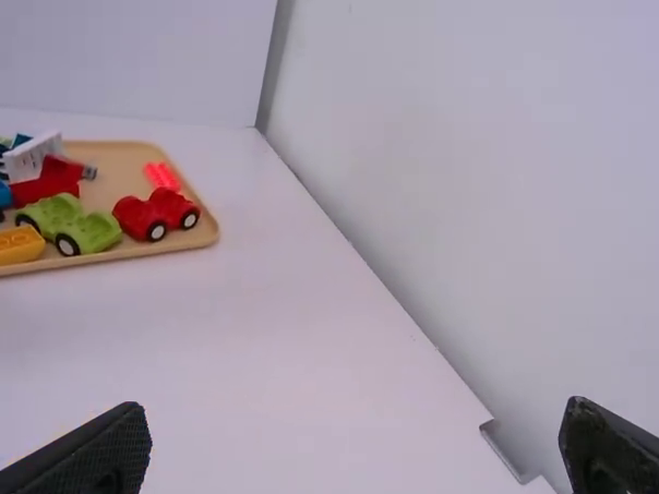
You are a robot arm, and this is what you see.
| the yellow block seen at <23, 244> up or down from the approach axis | down |
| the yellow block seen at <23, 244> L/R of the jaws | left |
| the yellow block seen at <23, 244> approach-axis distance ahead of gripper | 0.305 meters |
